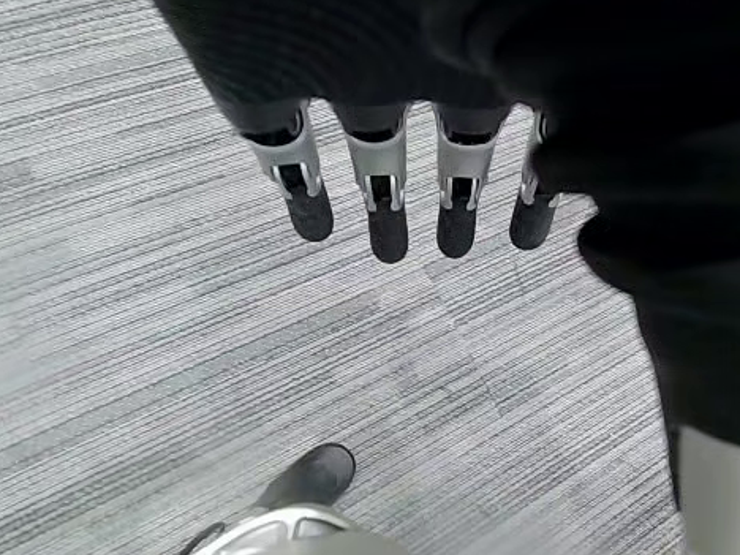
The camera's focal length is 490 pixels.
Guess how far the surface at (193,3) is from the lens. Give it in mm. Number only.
75
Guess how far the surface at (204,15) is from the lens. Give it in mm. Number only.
77
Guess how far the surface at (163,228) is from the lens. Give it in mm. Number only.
601
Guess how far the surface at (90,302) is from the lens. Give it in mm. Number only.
569
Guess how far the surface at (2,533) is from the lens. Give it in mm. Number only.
499
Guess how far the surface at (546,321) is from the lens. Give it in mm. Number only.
616
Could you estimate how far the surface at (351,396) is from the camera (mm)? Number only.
565
